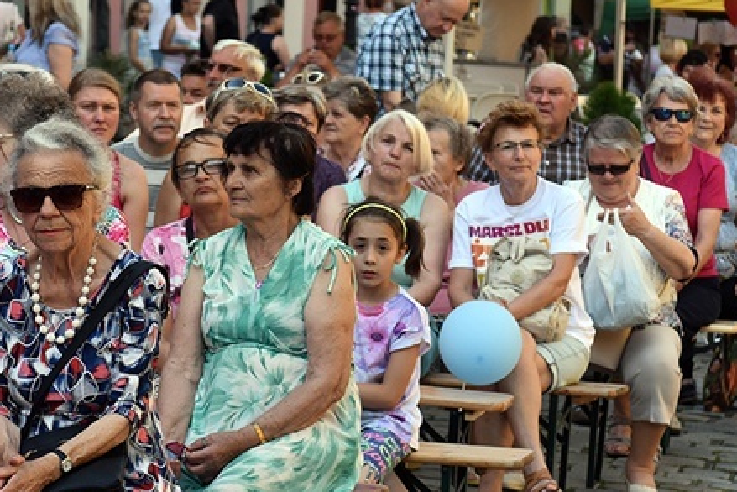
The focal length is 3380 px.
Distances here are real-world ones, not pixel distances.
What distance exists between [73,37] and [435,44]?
3257 millimetres

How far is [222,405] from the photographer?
31.1 ft

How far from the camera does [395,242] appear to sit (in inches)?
461

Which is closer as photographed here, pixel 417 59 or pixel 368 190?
pixel 368 190

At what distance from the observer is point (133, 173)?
12591 millimetres

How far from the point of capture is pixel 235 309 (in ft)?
31.3

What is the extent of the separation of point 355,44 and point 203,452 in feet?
130

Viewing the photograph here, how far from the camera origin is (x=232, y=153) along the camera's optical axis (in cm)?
962

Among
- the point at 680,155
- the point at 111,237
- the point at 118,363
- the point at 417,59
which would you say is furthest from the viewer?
the point at 417,59

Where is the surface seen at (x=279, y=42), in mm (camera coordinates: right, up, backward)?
(-917, 2094, -34861)

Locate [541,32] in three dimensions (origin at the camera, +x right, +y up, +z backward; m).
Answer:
(1.76, 2.17, -34.56)

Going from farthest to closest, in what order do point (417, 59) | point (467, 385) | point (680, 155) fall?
point (417, 59) > point (680, 155) > point (467, 385)

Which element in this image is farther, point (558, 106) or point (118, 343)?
point (558, 106)

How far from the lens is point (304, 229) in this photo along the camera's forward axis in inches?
378

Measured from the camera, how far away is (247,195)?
9.52 meters

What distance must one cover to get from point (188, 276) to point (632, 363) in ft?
17.0

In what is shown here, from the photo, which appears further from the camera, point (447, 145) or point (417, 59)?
point (417, 59)

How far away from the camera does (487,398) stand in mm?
12530

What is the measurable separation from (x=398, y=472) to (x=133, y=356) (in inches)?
128

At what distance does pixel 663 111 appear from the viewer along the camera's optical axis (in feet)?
51.9

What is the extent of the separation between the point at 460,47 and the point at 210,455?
2538 centimetres

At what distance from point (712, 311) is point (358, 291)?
4924mm

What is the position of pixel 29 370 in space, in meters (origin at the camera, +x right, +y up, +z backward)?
(-0.82, -0.30, -8.19)
